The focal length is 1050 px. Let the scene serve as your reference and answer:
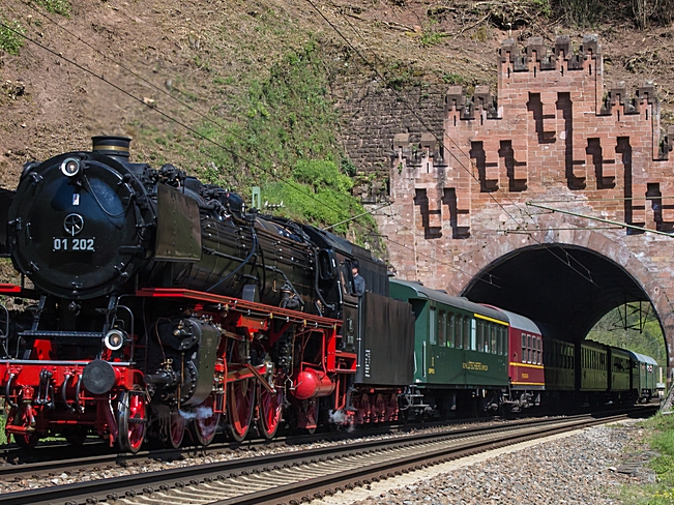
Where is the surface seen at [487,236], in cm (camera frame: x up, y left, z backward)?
(51, -486, -3404)

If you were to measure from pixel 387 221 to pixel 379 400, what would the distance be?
43.1 feet

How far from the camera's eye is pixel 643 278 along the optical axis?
32.9 m

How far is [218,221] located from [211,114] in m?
21.4

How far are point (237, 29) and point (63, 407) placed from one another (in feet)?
97.6

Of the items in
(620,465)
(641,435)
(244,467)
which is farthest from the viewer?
(641,435)

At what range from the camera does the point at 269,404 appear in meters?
16.7

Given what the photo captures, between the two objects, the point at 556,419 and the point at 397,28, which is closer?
the point at 556,419

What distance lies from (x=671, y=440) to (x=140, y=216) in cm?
1372

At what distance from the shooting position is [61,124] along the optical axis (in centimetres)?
2711

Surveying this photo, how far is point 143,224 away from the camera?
499 inches

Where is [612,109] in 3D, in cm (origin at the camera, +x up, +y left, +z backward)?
(445, -856, -3279)

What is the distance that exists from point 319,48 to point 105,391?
33351 mm

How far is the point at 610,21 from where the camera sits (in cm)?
5358

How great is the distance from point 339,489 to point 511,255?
23.6 m

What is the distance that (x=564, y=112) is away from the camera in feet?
109

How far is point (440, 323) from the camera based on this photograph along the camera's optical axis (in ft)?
80.5

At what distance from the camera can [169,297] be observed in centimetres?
1288

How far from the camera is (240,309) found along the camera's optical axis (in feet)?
47.1

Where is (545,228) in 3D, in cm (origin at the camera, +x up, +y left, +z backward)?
(77, -664, -3351)

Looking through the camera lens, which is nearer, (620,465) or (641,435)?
(620,465)

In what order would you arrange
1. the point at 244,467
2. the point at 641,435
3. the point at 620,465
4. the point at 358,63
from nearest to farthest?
the point at 244,467, the point at 620,465, the point at 641,435, the point at 358,63

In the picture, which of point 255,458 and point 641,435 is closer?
point 255,458
